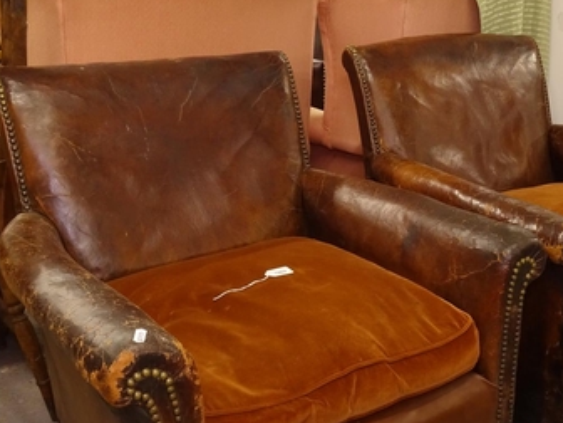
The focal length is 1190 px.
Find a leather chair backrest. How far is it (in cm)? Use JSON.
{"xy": [156, 156], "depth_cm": 219.1}
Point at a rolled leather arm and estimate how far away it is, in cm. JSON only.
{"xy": [434, 254], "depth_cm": 207.7}
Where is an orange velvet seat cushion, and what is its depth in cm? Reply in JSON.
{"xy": [302, 339], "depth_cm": 187.3}
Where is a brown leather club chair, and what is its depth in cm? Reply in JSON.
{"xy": [253, 339], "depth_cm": 187.0}
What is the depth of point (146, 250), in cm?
217.0
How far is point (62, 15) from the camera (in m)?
2.335
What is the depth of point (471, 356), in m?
2.000
